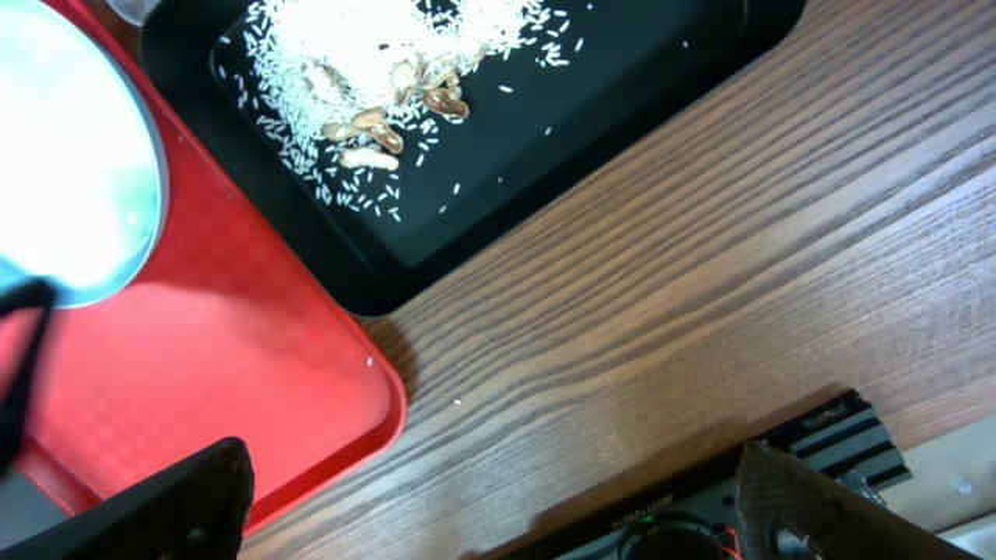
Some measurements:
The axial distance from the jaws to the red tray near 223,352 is 21.8cm.
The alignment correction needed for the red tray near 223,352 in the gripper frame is 18.6cm left and 11.7cm down.
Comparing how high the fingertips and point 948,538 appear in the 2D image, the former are higher.
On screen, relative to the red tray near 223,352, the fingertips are lower.
